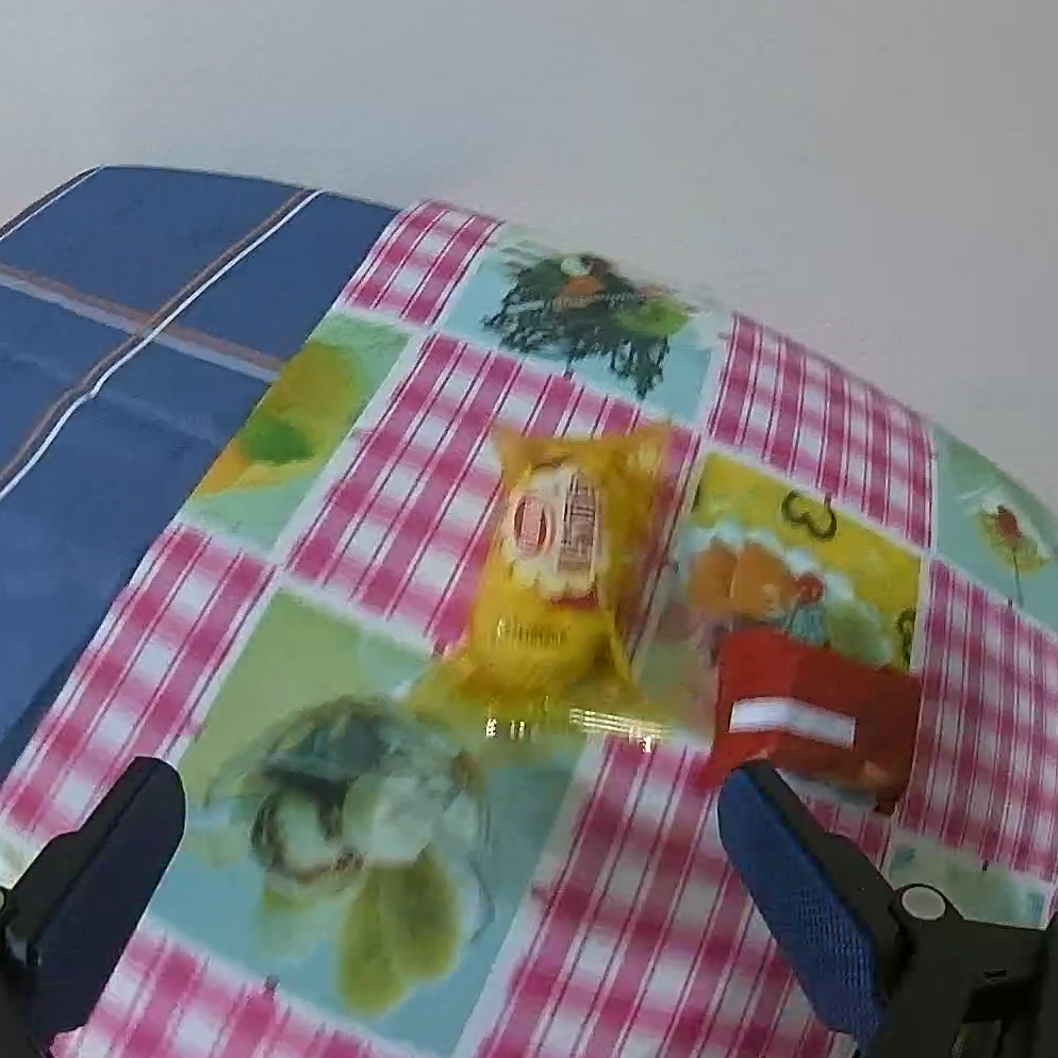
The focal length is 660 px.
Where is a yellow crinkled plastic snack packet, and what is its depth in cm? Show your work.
Pixel: (577, 505)
Opposite edges: (539, 697), (575, 438)
Apparent size = √((575 - 539)² + (697 - 438)²) = 261 px
True size ≈ 7.8 cm
Distance = focal length × true size / apparent size = 660 × 7.8 / 261 = 19.7 cm
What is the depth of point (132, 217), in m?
0.335
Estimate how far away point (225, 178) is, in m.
0.357
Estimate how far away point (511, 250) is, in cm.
28.6
